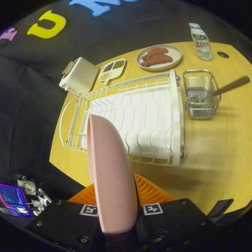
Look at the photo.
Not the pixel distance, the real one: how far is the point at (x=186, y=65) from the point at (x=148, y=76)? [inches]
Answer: Approximately 6.9 inches.
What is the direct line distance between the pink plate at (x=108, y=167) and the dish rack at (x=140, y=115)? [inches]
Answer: Approximately 11.3 inches.
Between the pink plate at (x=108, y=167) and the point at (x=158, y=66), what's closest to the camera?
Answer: The pink plate at (x=108, y=167).
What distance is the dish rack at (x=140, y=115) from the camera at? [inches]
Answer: Approximately 13.7 inches.
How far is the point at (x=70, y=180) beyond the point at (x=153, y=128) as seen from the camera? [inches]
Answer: Approximately 27.4 inches.
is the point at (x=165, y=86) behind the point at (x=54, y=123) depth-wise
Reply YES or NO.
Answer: NO.
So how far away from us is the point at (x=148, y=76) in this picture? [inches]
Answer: Approximately 11.9 inches.
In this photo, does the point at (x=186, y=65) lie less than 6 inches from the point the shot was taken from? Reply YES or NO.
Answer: NO.
